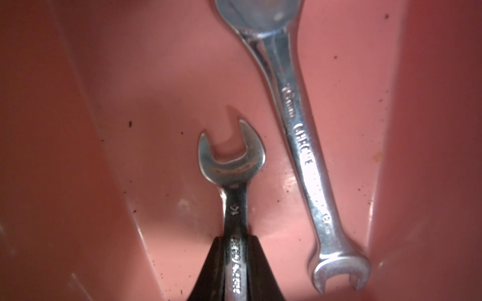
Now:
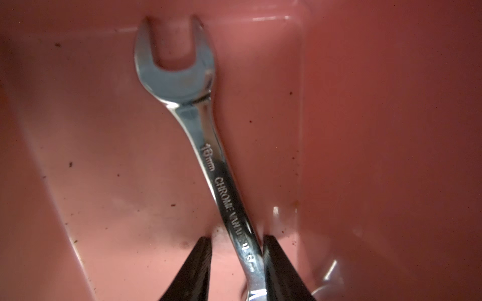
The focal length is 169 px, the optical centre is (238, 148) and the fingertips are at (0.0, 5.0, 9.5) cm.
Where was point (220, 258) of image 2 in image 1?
[287, 222]
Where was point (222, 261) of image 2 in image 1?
[290, 225]
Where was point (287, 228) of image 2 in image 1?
[365, 186]
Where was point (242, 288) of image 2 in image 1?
[310, 254]
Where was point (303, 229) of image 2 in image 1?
[383, 185]
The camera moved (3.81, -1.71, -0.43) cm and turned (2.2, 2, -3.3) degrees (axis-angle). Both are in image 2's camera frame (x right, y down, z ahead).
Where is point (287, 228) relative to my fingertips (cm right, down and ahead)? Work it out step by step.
In image 1: (365, 186)
Lens distortion: small
Without the rotation = (365, 186) rotated by (-2.2, -2, 3.3) degrees = (355, 199)
Parallax in x = 355 - 287 = 68 px
Pixels from centre = 355 - 238 = 117 px
Depth = (focal length · move right - pixels from centre · move ahead) / parallax = (169 · 3.81 - 117 · (-0.43)) / 68 = (643.89 - (-50.31)) / 68 = 694.2 / 68 = 10.2 cm
Right of the camera ≈ 3.0 cm
Down from the camera ≈ 4.5 cm
From the fingertips = (right, down, depth) - fingertips = (3.0, 4.5, 10.2) - (0.0, 5.0, 9.5) = (3.0, -0.5, 0.7) cm
Would closing now pinch that exact spot? maybe
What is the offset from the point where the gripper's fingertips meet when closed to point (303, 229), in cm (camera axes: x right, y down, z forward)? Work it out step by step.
In image 1: (383, 185)
Lens distortion: small
Without the rotation = (383, 185) rotated by (-2.2, -2, 3.3) degrees = (372, 199)
Parallax in x = 372 - 303 = 69 px
Pixels from centre = 372 - 238 = 134 px
Depth = (focal length · move right - pixels from centre · move ahead) / parallax = (169 · 3.81 - 134 · (-0.43)) / 69 = (643.89 - (-57.62)) / 69 = 701.51 / 69 = 10.2 cm
Right of the camera ≈ 3.9 cm
Down from the camera ≈ 4.6 cm
From the fingertips = (right, down, depth) - fingertips = (3.9, 4.6, 10.2) - (0.0, 5.0, 9.5) = (3.9, -0.4, 0.7) cm
Would closing now pinch that exact spot? maybe
